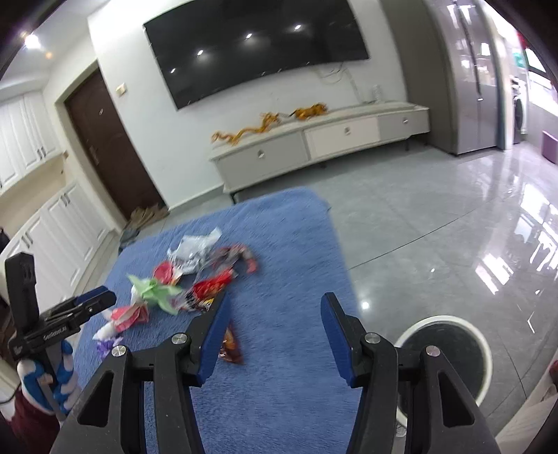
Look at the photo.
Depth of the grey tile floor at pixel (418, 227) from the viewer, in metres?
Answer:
Approx. 0.86 metres.
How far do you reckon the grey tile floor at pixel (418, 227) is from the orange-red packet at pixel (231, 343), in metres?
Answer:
Approx. 0.98 metres.
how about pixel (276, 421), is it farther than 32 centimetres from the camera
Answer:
No.
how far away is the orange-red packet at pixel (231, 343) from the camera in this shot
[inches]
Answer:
Approx. 9 inches.
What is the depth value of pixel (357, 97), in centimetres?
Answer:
Approx. 139 centimetres.
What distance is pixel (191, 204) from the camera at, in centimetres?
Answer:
Approx. 174 centimetres.
